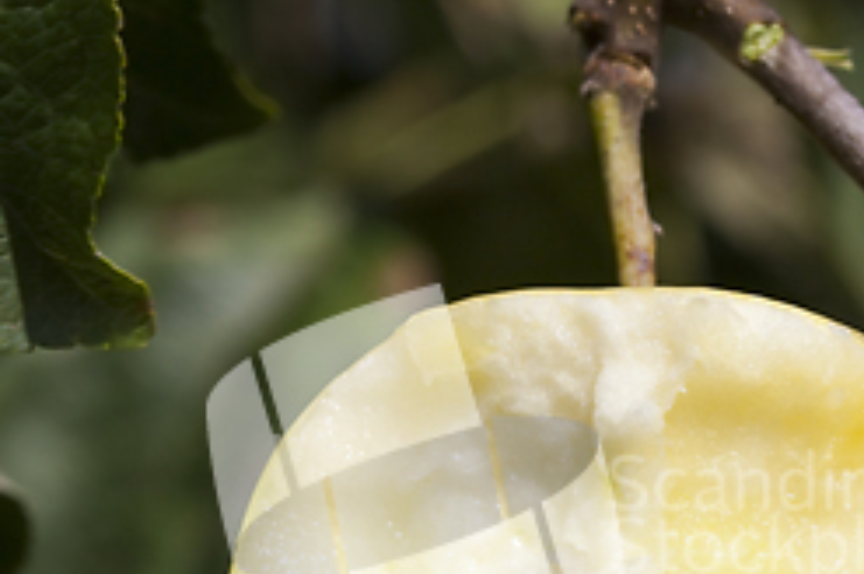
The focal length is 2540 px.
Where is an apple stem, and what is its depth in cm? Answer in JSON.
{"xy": [624, 169], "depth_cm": 21.4}
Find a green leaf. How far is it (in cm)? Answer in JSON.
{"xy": [173, 47], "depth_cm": 23.5}
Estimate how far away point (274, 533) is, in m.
0.214
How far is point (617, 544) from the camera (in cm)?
21.7
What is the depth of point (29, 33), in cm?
19.7
